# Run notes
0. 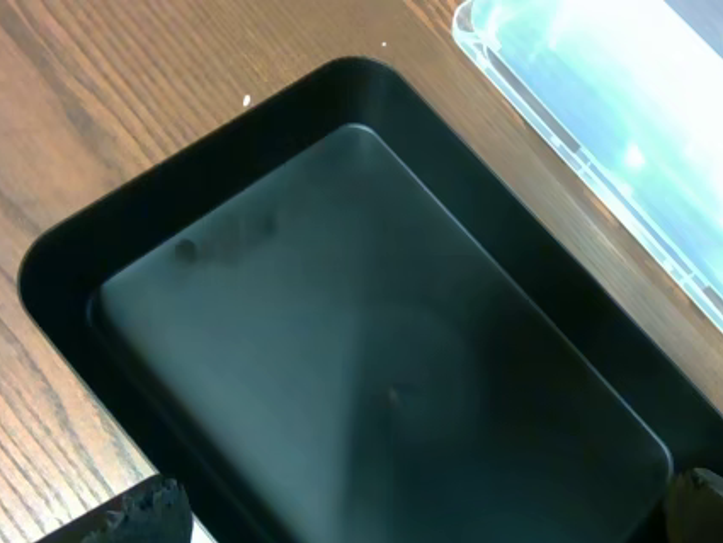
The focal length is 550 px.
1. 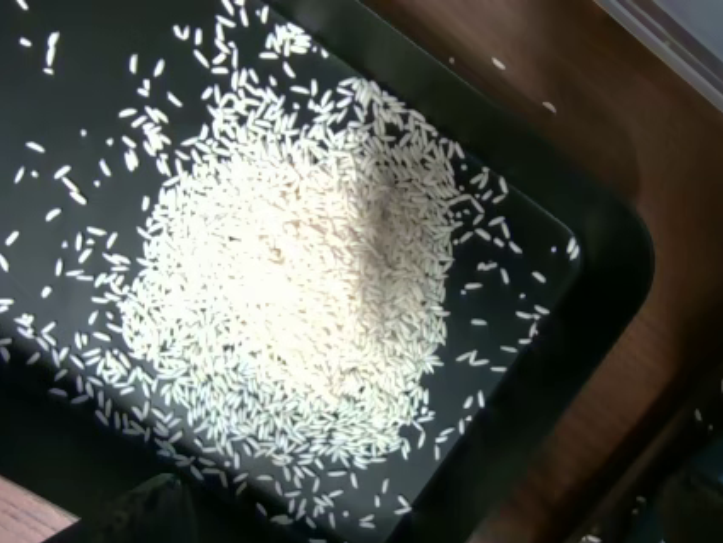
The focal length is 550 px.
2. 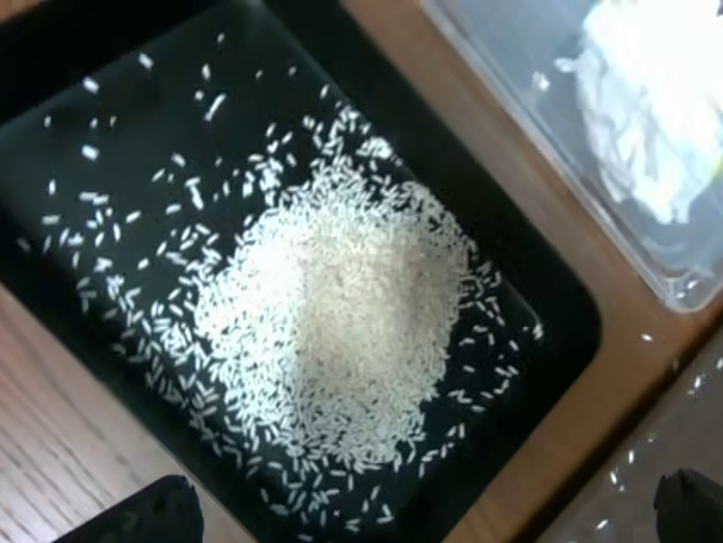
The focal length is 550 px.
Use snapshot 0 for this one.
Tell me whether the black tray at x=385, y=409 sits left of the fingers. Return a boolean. true
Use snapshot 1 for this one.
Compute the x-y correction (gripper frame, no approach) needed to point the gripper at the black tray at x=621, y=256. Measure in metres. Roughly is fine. right 0.07 m, up 0.00 m
